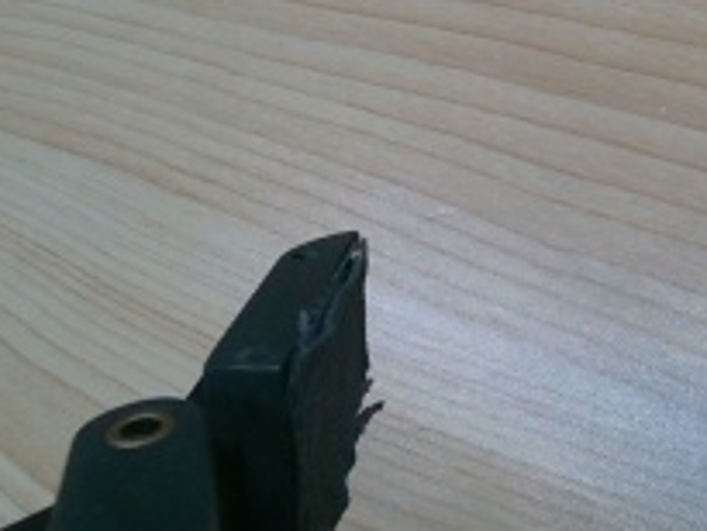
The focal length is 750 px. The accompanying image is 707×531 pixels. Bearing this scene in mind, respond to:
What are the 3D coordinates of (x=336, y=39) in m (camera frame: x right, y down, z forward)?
(-0.004, -0.058, 0.195)

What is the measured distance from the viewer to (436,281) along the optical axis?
14.8 cm

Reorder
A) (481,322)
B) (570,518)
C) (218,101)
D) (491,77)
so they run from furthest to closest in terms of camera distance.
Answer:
(218,101) > (491,77) > (481,322) > (570,518)

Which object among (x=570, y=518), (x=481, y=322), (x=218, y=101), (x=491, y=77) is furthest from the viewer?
(x=218, y=101)

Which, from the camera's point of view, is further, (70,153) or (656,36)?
(70,153)

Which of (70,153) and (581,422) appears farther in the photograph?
(70,153)

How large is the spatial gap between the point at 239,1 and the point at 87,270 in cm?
8.8

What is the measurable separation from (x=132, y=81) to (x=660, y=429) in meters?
0.169

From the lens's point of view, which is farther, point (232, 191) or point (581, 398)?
point (232, 191)

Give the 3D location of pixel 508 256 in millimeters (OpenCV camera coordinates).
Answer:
(30, -2, 144)

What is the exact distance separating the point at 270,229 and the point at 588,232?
2.79 inches

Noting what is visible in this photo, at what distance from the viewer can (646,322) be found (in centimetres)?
12.6

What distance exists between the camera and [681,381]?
0.390 ft

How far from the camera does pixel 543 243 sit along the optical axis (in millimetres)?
142

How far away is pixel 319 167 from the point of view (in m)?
0.175

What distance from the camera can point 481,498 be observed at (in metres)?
0.124

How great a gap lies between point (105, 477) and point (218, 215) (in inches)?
4.73

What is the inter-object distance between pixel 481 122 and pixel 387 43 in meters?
0.039

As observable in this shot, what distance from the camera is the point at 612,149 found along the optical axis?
146mm

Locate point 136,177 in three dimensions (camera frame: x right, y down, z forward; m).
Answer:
(-0.053, -0.022, 0.199)

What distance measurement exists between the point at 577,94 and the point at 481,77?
24 mm

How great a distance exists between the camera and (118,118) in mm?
213

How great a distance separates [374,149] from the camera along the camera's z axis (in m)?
0.172
